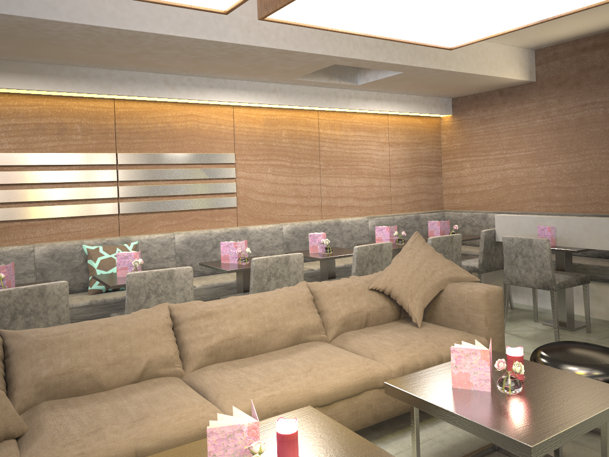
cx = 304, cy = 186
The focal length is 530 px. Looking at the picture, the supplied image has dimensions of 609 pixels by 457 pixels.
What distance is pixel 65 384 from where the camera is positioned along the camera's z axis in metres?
2.07

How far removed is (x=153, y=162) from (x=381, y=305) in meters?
2.45

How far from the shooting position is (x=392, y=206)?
599 cm

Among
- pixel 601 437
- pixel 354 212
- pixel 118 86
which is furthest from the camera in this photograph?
pixel 354 212

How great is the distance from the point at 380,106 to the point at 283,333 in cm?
355

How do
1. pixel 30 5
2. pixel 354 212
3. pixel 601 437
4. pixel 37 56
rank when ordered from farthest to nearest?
pixel 354 212
pixel 37 56
pixel 30 5
pixel 601 437

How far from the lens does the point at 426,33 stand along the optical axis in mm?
2466

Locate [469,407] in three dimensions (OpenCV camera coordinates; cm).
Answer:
(58, 78, 186)

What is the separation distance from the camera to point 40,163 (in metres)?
4.00

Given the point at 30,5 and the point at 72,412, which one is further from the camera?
the point at 30,5

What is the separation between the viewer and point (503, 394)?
196cm

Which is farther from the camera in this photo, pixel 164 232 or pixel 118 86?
pixel 164 232

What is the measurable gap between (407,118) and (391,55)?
194cm

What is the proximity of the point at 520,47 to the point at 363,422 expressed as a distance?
4230mm

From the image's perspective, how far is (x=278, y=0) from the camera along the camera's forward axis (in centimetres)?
200

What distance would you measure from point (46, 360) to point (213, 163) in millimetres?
2856

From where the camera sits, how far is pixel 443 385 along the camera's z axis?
2.06m

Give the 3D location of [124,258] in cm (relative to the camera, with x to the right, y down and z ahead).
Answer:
(-119, 47, 347)

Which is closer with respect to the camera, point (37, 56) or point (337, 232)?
point (37, 56)

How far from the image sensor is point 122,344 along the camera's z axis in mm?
2235

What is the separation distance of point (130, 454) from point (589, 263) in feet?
13.2

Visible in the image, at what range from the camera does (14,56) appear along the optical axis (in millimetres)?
3651

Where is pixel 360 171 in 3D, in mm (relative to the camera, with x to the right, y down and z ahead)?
(607, -168, 5736)
